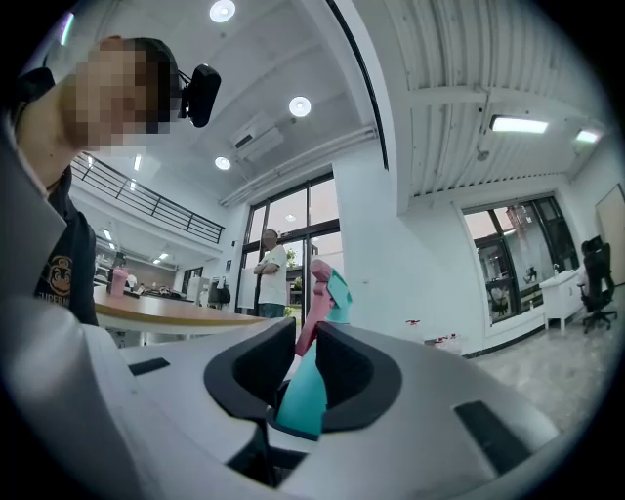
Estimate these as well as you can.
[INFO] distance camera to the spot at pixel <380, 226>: 2397 mm.
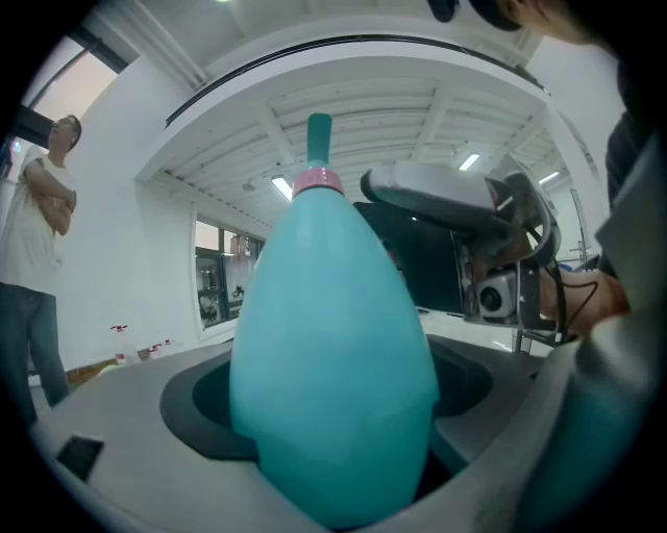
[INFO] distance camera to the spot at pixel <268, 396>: 45 mm.
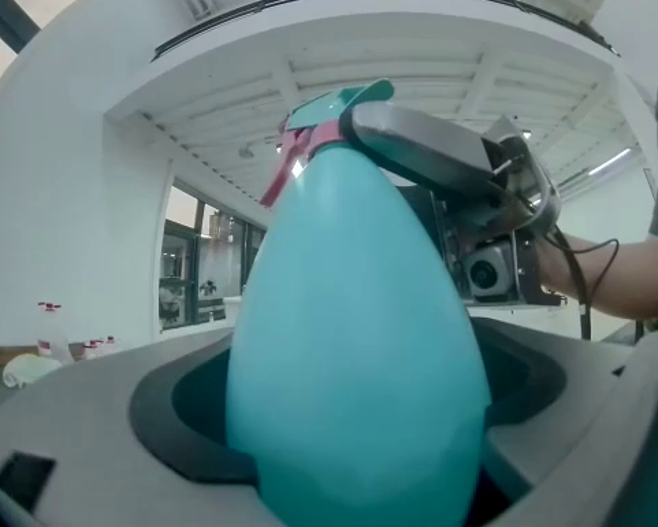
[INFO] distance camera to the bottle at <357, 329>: 52 mm.
